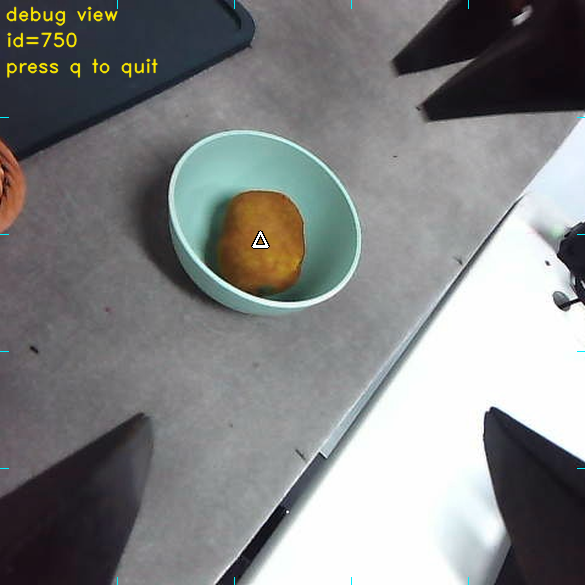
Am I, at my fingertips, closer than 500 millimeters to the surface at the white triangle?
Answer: yes
